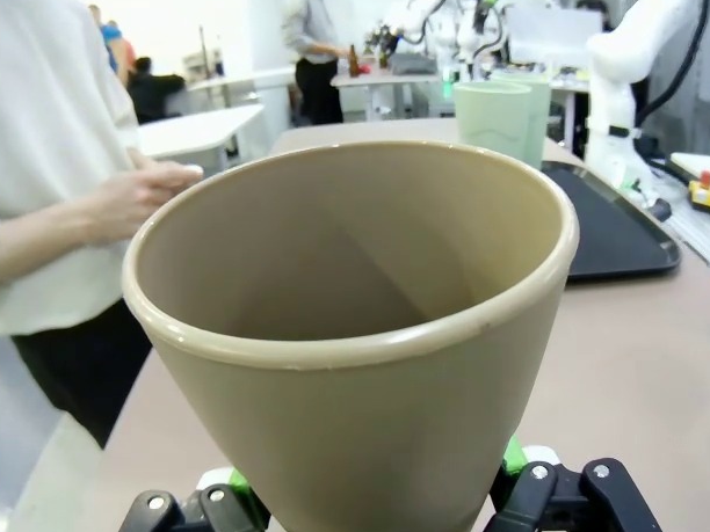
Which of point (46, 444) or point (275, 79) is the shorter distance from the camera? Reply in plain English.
point (46, 444)
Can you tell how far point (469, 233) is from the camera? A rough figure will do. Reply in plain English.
It's 10 cm away.
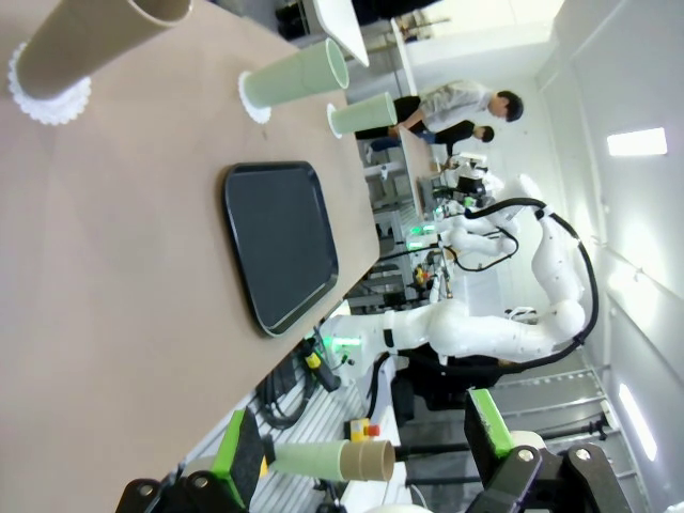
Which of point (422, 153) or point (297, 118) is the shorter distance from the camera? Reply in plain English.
point (297, 118)
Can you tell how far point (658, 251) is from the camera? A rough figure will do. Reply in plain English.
It's 233 cm away.
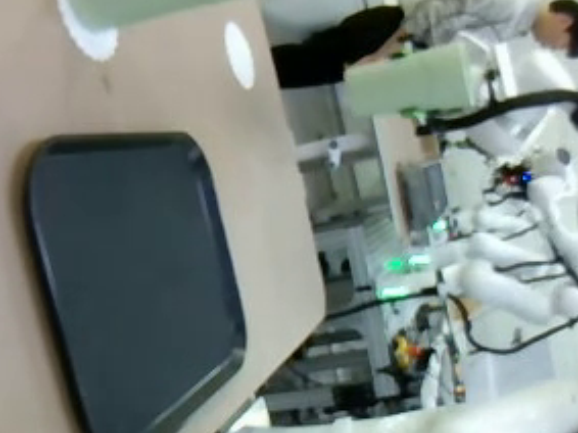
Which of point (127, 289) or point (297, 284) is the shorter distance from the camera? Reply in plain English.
point (127, 289)
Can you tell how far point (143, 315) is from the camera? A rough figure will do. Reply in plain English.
It's 64 cm away.
